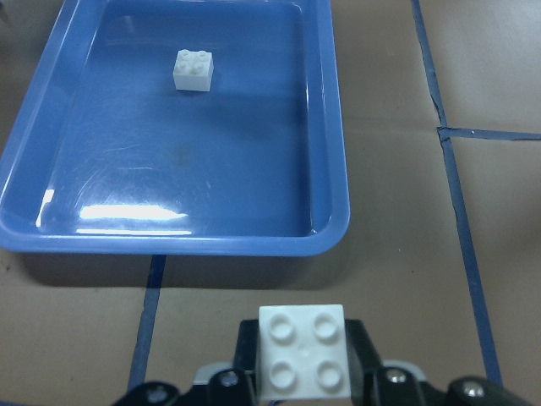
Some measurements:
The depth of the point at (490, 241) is 0.31 m.
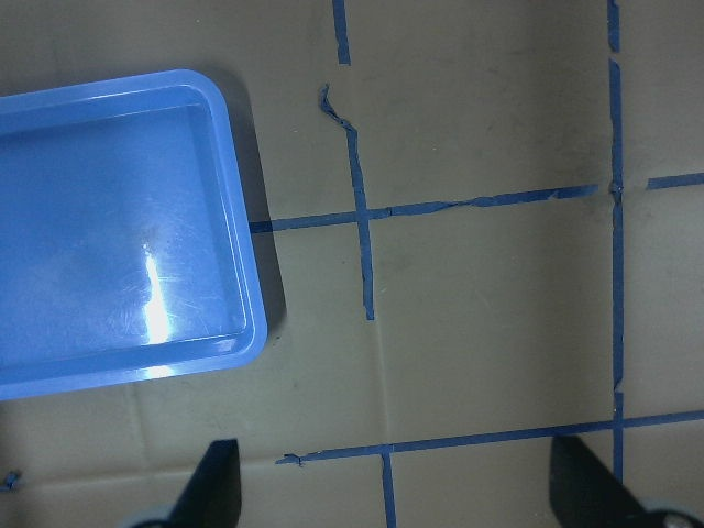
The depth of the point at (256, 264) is 0.48 m.
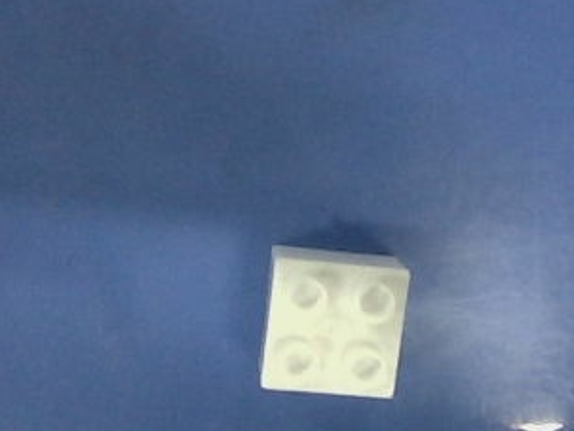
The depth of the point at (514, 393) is 0.24 m.
